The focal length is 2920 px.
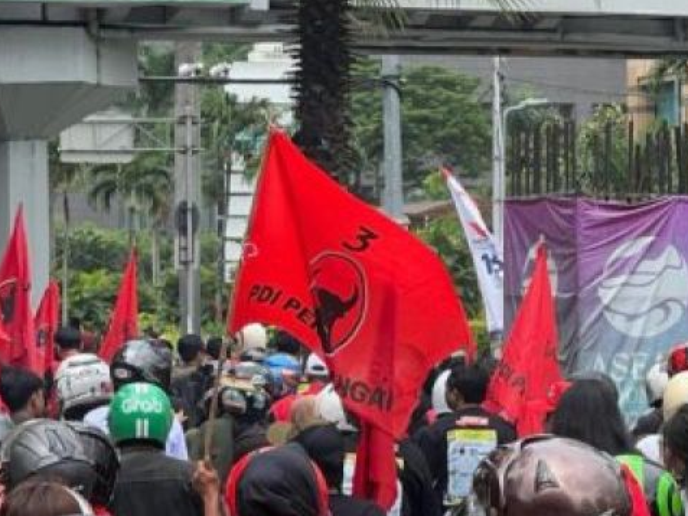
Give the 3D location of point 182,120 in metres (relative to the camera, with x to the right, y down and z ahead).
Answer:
(-2.50, -2.13, 45.21)

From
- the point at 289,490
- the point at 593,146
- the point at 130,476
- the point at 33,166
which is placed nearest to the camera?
the point at 289,490

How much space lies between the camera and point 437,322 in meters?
11.1

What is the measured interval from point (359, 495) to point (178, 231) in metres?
31.2

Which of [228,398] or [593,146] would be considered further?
[593,146]

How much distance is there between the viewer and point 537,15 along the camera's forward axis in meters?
31.0

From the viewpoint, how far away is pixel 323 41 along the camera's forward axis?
24330mm

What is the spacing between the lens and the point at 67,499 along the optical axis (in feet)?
22.2

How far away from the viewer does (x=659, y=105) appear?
252ft

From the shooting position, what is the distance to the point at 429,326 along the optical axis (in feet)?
36.4

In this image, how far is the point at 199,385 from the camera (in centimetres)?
1972

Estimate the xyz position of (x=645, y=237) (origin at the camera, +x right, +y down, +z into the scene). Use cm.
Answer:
(256, -18, 2488)

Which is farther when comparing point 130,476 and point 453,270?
point 453,270

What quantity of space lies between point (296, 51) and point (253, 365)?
29.3ft

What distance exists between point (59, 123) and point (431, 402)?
47.8ft

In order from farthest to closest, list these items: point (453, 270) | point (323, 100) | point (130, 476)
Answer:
point (453, 270), point (323, 100), point (130, 476)

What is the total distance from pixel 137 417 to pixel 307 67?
47.4 feet

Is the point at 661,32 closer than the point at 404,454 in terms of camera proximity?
No

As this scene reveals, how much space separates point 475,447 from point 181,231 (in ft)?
94.6

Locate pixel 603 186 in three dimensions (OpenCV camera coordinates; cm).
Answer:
(284, -78, 3199)

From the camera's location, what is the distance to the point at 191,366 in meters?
22.9

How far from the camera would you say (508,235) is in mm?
25994

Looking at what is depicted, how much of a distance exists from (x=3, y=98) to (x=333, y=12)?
6601 millimetres
